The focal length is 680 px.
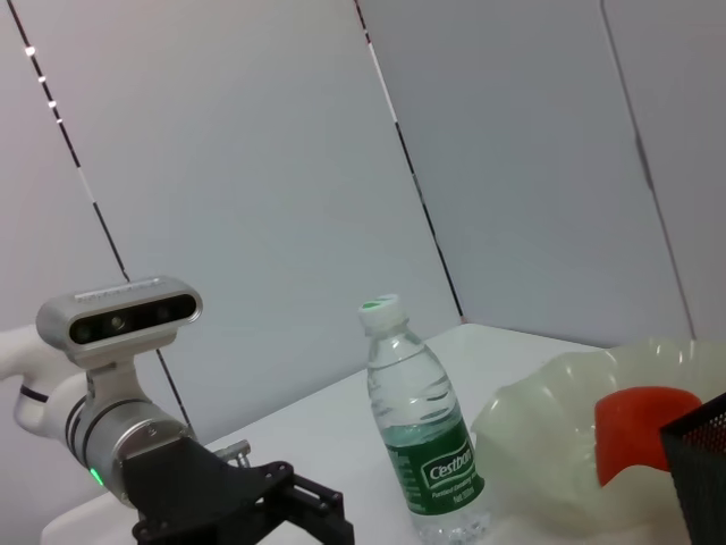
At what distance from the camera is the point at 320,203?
92.0cm

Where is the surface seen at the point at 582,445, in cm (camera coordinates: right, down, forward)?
(16.5, 13.3, 53.9)

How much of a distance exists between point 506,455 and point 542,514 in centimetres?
4.6

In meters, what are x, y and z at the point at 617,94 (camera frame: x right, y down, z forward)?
(0.210, -0.153, 0.590)

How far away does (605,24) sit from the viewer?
1.876 feet

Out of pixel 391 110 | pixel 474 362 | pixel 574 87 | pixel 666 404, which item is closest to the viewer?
pixel 666 404

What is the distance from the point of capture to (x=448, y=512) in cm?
47.0

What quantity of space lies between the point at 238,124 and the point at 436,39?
0.884ft

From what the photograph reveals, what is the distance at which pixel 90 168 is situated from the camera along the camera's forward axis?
825 mm

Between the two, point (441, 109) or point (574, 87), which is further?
point (441, 109)

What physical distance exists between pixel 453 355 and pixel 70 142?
52.7 centimetres

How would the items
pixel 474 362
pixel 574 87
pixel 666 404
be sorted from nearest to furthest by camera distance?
pixel 666 404 < pixel 574 87 < pixel 474 362

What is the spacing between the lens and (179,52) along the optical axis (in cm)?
85.1

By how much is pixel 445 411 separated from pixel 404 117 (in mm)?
553

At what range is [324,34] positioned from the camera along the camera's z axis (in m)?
0.912

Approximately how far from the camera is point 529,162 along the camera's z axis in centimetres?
73.1

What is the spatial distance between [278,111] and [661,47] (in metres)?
0.500

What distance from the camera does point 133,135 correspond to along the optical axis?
0.838 meters

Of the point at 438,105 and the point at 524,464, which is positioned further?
the point at 438,105

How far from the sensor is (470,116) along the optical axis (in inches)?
31.19

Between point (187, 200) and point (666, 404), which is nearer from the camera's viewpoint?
point (666, 404)

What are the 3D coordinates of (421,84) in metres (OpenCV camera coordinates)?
(0.063, -0.236, 0.858)

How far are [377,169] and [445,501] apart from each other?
563 millimetres
